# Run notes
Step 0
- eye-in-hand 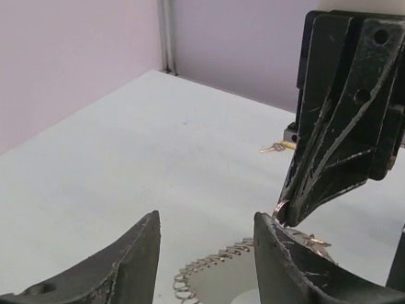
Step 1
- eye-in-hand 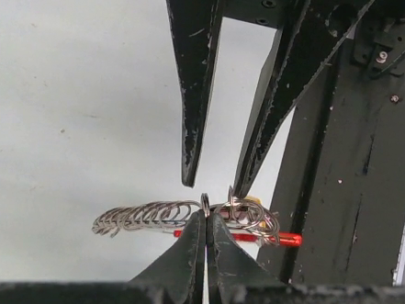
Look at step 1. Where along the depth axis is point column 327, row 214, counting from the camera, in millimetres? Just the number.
403

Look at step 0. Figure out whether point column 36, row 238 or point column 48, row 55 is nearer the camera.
point column 36, row 238

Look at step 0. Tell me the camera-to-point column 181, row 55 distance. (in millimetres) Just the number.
1011

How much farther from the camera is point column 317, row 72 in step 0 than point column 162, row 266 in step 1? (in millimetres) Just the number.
125

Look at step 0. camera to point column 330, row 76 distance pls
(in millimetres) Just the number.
209

